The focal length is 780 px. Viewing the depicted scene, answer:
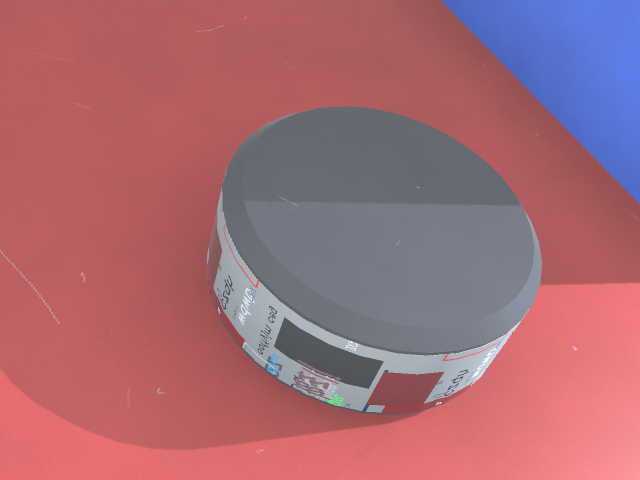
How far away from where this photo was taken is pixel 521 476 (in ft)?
0.637

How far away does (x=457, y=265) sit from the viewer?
18.8cm

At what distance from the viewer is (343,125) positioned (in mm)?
215

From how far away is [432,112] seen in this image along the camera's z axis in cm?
29.2

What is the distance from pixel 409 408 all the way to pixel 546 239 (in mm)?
95

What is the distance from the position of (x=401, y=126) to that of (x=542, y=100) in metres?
0.118

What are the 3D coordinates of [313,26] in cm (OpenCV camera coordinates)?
(-0.3, -8.5, 31.2)

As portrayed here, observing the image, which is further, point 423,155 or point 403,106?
point 403,106

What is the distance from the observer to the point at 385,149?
0.212 meters

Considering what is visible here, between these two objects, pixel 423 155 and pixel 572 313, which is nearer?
pixel 423 155

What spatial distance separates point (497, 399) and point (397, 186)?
63 millimetres

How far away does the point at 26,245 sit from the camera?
0.670 feet

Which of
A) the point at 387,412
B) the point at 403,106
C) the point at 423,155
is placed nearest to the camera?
the point at 387,412

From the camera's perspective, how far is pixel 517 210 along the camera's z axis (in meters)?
0.209

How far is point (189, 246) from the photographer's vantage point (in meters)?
0.218

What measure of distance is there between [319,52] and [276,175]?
121 mm

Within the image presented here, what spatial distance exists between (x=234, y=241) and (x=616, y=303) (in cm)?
13.2

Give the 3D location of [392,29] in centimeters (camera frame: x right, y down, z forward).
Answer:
(3.0, -8.8, 32.6)

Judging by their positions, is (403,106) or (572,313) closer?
(572,313)

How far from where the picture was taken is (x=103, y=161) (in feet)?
0.761

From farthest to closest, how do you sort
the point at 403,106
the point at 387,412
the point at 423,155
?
the point at 403,106 > the point at 423,155 > the point at 387,412

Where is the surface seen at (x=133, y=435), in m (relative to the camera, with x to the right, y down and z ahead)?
(-0.042, 0.044, 0.176)

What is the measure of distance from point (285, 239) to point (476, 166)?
2.63 inches
